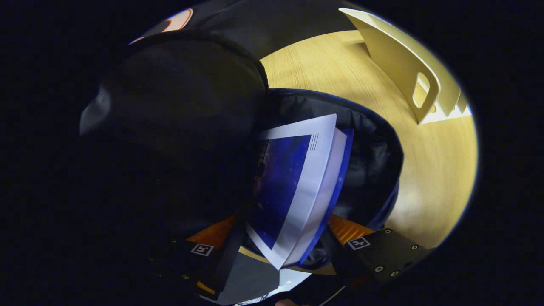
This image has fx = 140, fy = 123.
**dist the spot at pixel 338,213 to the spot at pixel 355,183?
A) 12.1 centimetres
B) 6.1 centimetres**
B

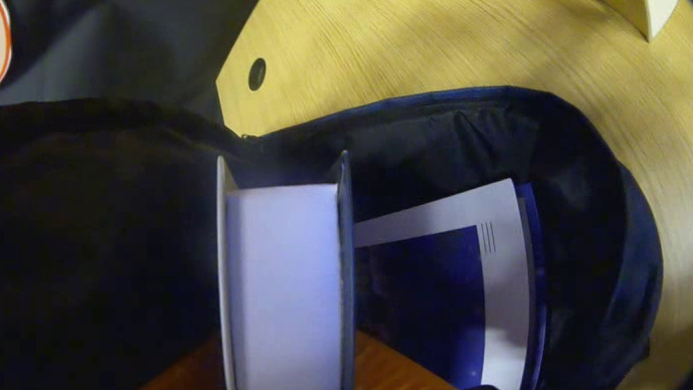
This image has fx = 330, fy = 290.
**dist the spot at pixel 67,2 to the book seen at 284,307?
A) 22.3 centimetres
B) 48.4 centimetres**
B

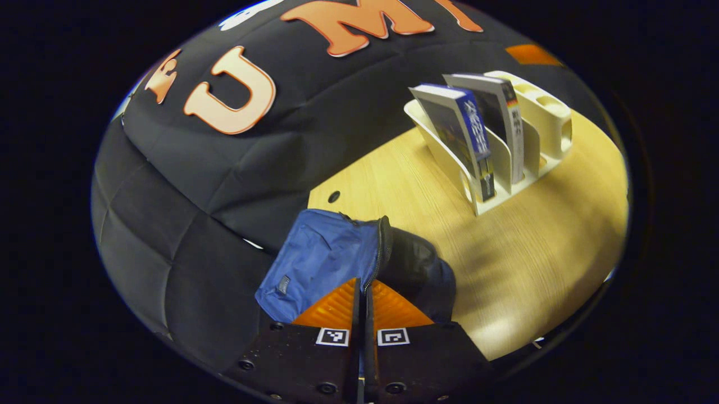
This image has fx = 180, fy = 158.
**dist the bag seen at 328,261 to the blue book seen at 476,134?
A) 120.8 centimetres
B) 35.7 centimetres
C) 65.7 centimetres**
B

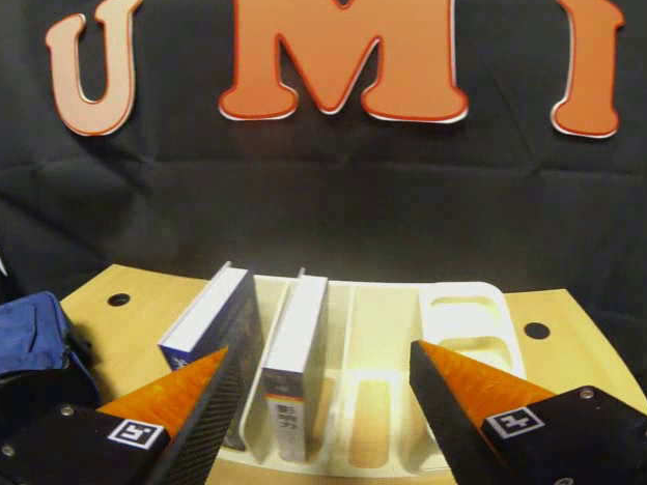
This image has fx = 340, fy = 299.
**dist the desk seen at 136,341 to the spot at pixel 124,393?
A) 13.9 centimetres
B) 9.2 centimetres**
A

